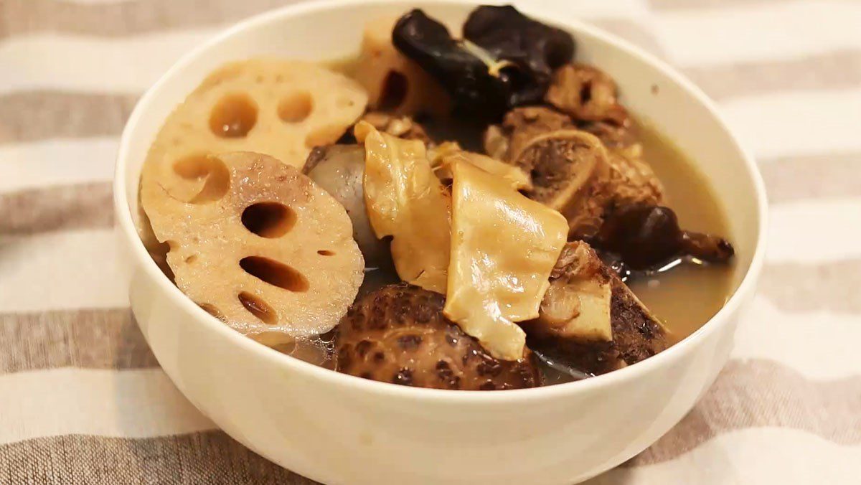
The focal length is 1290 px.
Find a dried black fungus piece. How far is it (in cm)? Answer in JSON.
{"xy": [490, 64], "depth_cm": 36.7}
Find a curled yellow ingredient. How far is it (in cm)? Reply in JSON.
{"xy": [499, 258], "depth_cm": 30.0}
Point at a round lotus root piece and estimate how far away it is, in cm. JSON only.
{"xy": [255, 117], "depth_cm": 35.7}
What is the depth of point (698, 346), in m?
0.287
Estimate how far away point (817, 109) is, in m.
0.473
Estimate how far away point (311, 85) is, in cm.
36.3
